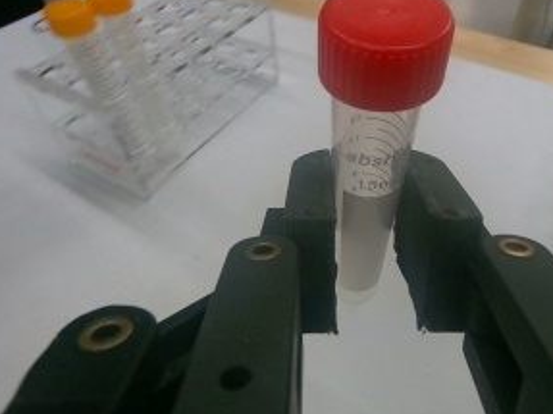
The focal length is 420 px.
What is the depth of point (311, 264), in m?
0.076
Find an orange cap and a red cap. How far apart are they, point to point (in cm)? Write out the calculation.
Orange cap: at (70, 14), depth ≈ 19.4 cm
Red cap: at (384, 22), depth ≈ 5.7 cm
Difference across the image ≈ 14.3 cm
Depth difference = 19.4 - 5.7 = 13.7 cm
Total distance = √(difference across the image² + depth difference²) = √(14.3² + 13.7²) = 19.8 cm
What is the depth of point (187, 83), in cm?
29.8
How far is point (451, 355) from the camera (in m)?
0.206
